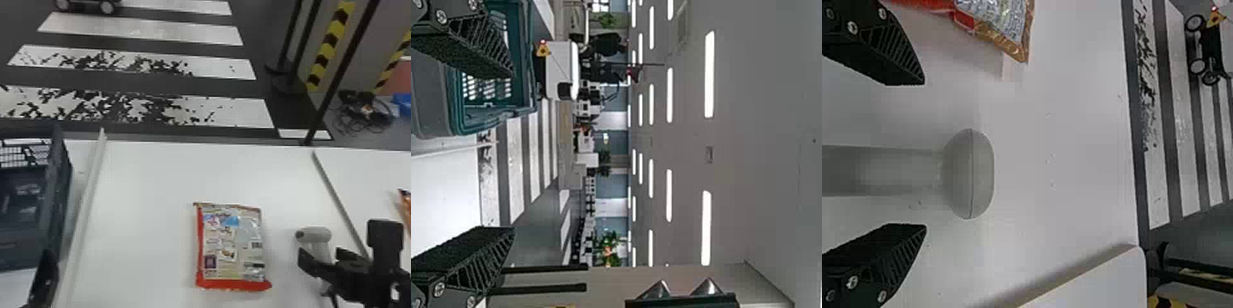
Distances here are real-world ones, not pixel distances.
Euclidean pixel (1161, 132)–pixel (962, 250): 2.595m
pixel (1127, 270) distance from pixel (978, 230): 0.263m
straight-line distance pixel (1070, 111) to pixel (1144, 212): 2.024m
depth offset pixel (1070, 111) relative to pixel (962, 250): 0.128m
depth at pixel (1161, 132): 2.505m
depth to pixel (978, 230): 0.268m
larger camera distance pixel (1144, 212) or pixel (1106, 27): Pixel (1144, 212)
